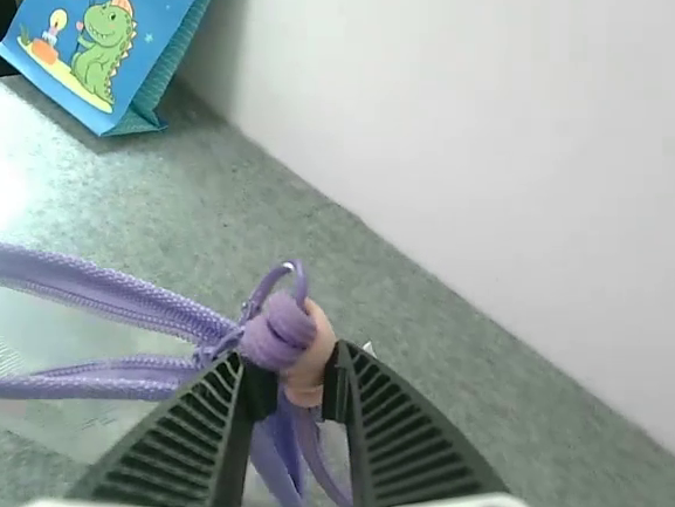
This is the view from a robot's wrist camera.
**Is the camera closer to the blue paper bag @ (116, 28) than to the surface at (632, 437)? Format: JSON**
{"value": false}

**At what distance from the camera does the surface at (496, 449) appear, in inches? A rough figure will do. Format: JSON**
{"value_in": 15}

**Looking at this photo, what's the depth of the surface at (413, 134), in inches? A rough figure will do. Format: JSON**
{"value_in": 19}

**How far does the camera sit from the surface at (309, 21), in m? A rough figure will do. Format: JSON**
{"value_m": 0.52}

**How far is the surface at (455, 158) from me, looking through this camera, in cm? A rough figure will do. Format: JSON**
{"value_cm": 47}

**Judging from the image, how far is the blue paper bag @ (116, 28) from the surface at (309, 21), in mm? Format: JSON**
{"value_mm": 199}

